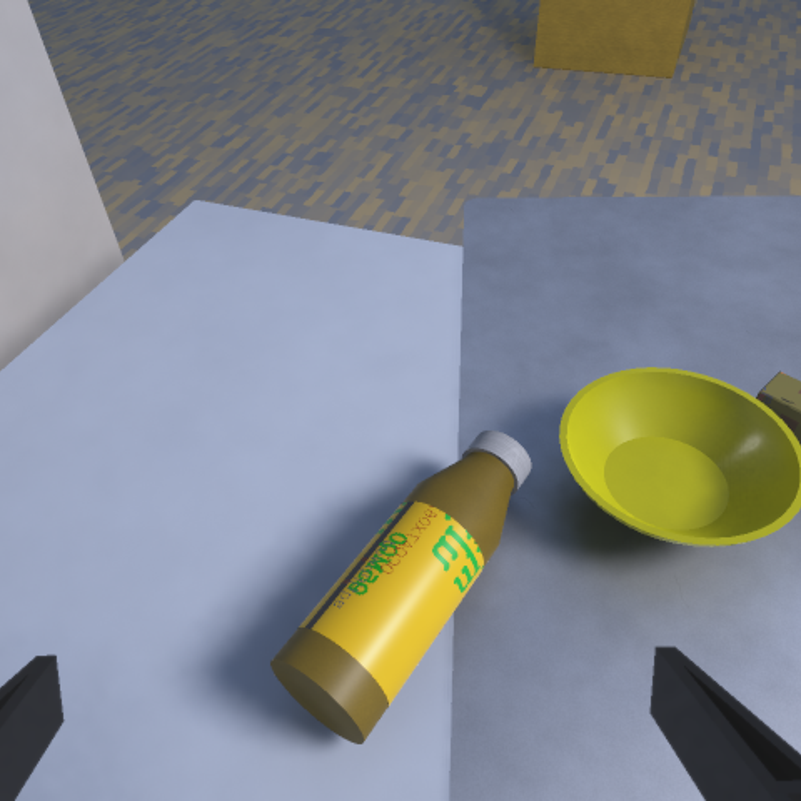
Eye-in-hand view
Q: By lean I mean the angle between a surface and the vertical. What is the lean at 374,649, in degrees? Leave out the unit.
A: 57
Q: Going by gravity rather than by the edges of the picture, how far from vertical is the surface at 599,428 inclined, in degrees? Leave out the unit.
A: 43
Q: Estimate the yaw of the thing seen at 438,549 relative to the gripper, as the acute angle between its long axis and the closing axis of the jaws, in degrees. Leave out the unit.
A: 53
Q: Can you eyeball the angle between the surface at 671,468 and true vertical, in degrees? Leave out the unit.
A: 90
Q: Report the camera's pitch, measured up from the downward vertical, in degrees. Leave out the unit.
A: 45
